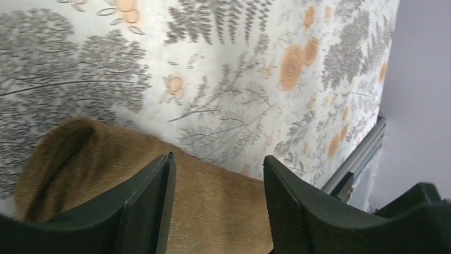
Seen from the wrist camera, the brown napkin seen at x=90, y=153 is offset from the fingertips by 67 millimetres to the left.
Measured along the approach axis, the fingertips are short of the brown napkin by 8 millimetres.
